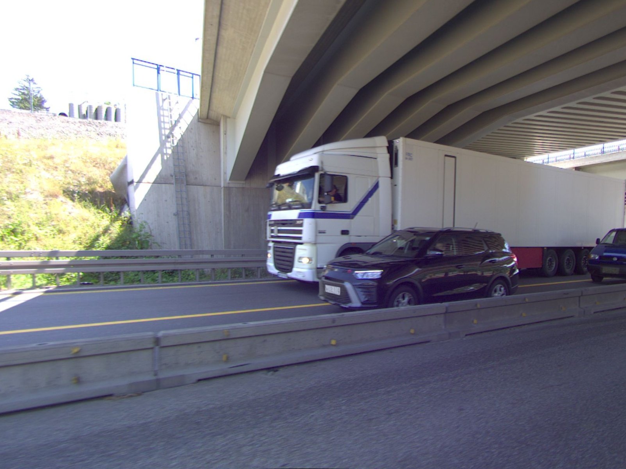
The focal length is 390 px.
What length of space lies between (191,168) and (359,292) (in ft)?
41.5

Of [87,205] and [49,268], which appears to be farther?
[87,205]

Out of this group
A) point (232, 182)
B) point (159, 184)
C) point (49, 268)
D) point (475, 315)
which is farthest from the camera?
point (232, 182)

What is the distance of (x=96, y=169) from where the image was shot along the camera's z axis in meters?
16.8

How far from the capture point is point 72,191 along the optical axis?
15278 millimetres

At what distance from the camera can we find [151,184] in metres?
16.0

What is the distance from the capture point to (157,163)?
1628 cm

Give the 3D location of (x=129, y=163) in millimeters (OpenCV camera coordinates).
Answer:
(-7443, -2745, 15564)

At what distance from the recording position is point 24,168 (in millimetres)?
15080

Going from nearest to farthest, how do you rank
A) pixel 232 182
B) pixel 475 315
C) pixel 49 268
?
pixel 475 315
pixel 49 268
pixel 232 182

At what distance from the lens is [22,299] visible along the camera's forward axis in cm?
779

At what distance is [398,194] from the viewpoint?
10.5 metres

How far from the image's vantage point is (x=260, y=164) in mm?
17960

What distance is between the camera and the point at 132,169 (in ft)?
51.2

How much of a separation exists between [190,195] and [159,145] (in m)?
2.38

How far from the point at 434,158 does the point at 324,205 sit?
3.87m

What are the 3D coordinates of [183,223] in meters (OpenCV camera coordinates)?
(-5.58, -0.44, 16.58)

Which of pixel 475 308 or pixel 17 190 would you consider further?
pixel 17 190

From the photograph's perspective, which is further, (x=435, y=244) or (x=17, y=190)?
(x=17, y=190)

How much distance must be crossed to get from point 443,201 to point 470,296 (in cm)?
459

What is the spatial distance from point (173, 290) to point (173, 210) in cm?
776

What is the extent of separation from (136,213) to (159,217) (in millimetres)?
914

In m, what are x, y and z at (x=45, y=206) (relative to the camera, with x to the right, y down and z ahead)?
(-9.37, -0.93, 13.45)
